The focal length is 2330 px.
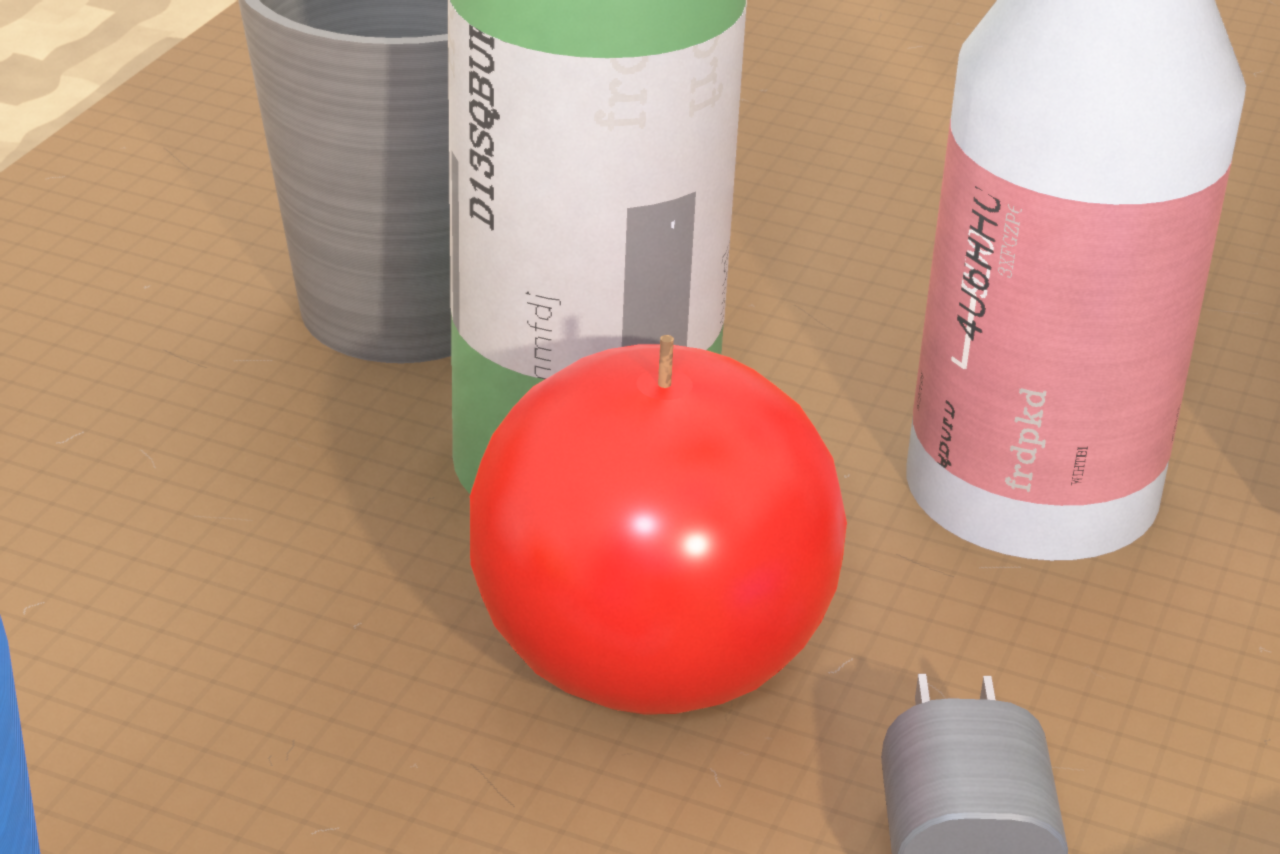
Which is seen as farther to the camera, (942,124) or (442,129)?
(942,124)

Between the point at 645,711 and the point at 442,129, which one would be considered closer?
the point at 645,711

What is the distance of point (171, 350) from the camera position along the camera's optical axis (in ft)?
1.85

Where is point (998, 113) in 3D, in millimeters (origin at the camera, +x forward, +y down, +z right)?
(460, -62, 71)

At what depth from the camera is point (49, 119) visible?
250.2 cm

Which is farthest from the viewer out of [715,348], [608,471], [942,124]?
[942,124]

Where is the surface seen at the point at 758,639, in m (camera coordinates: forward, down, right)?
(0.433, 0.040, 0.022)

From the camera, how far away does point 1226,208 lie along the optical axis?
64.3 centimetres

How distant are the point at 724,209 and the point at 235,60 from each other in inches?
10.16

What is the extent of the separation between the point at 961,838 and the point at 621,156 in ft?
0.48

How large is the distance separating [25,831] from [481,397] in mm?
311

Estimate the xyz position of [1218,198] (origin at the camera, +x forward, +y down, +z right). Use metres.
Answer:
(0.473, -0.046, 0.118)

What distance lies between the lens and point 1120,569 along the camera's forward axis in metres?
0.51

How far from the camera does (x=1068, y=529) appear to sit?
50.5 centimetres

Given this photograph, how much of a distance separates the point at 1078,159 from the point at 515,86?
11.1 cm

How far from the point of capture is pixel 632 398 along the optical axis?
43.5cm

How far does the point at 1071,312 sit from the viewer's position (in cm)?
47.4

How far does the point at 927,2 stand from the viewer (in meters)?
0.75

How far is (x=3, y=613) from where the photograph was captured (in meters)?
0.48

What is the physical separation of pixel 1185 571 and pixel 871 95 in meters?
0.23

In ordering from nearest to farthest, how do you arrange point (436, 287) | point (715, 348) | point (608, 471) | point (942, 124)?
point (608, 471), point (715, 348), point (436, 287), point (942, 124)

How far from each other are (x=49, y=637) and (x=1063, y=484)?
0.21m

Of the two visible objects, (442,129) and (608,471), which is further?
(442,129)
